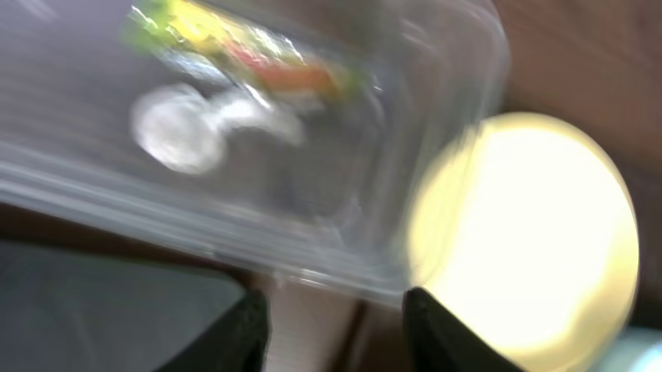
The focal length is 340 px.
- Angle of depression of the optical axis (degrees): 80
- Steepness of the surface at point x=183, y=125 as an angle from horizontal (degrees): 0
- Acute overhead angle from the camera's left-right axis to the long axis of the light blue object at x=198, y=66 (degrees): 20
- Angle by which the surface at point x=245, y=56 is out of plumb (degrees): 89
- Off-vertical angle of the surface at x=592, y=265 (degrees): 66
